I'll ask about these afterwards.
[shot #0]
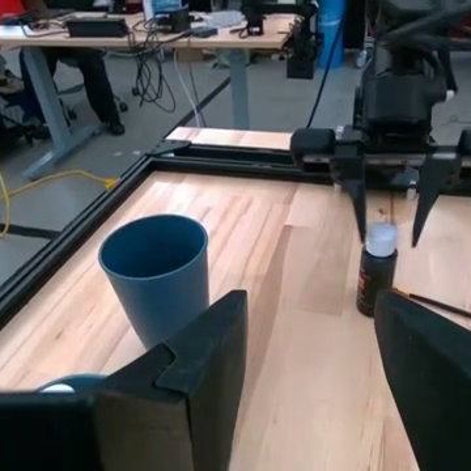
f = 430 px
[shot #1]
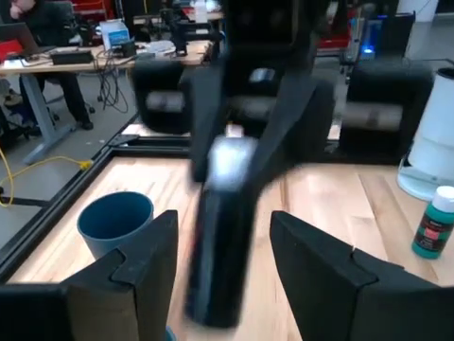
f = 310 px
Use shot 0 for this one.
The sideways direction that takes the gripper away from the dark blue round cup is right.
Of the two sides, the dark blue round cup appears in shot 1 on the left.
